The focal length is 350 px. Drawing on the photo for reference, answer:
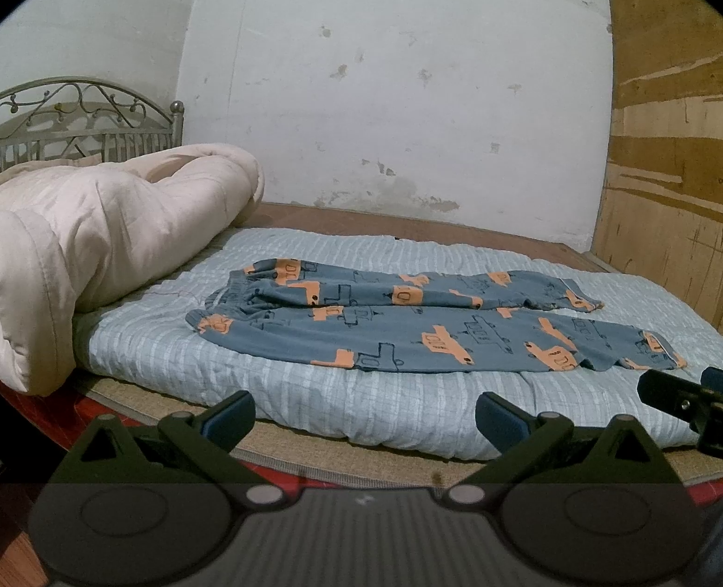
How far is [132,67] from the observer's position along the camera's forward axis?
3.714 ft

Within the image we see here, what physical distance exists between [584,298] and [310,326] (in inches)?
21.30

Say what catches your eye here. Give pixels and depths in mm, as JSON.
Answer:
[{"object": "pants", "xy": [432, 329], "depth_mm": 397}, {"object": "back wall", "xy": [409, 105], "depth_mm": 1456}]

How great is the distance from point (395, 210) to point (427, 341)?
1.373 meters

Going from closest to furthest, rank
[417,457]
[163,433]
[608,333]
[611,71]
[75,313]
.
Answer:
[163,433] → [417,457] → [75,313] → [608,333] → [611,71]

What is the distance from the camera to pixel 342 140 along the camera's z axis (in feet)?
5.138

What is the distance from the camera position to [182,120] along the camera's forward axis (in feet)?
5.275

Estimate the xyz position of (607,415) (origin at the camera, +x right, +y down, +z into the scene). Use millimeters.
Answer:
(231, 111, 247)

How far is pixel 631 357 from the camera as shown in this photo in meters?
0.356

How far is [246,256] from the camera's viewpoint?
0.658 metres

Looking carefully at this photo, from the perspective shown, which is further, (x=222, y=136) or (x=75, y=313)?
(x=222, y=136)

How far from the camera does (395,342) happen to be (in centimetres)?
34.6

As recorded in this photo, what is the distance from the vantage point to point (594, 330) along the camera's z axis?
42.6 cm

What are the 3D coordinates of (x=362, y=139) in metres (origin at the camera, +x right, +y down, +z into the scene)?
(0.001, -0.748, 1.551)

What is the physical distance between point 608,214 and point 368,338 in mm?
1613

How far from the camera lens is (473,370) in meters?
0.303

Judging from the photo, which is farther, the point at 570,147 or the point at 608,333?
the point at 570,147

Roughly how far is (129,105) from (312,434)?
1.777m
